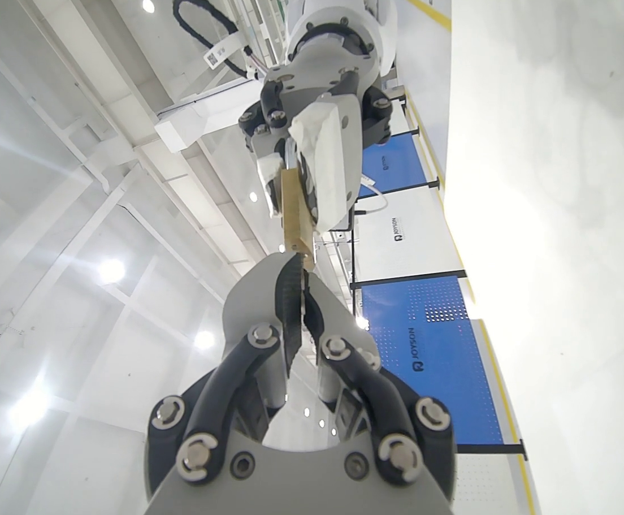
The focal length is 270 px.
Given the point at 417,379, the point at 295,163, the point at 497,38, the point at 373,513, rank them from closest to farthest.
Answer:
the point at 373,513 < the point at 295,163 < the point at 497,38 < the point at 417,379

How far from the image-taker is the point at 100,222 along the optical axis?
246.0 centimetres

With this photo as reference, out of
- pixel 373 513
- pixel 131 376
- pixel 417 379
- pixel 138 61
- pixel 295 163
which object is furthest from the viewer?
pixel 138 61

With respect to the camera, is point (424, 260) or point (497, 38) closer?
point (497, 38)

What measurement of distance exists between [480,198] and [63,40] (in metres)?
3.669

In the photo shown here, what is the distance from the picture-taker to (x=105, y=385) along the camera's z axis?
228.1 centimetres

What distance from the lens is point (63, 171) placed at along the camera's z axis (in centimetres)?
227.6

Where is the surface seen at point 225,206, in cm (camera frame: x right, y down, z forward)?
(-128.3, -75.0, 401.6)

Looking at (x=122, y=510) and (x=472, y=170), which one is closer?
(x=472, y=170)

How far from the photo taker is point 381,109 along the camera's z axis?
14.6 centimetres

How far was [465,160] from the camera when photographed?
0.537 meters

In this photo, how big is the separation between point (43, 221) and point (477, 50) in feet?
9.754

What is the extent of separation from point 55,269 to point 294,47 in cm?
281.0

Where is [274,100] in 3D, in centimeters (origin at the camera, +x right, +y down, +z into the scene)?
(-2.0, -8.4, 14.7)

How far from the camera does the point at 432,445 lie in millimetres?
63

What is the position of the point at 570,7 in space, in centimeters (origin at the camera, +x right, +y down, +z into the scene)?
(21.2, -20.6, 20.4)

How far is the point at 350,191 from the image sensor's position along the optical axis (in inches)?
5.84

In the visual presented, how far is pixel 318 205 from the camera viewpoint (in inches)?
4.90

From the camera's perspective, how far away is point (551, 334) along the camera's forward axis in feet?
0.977

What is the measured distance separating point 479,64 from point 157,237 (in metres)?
3.321

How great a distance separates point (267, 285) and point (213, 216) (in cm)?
392.1

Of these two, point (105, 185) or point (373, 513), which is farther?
point (105, 185)

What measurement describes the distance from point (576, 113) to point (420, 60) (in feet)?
13.910
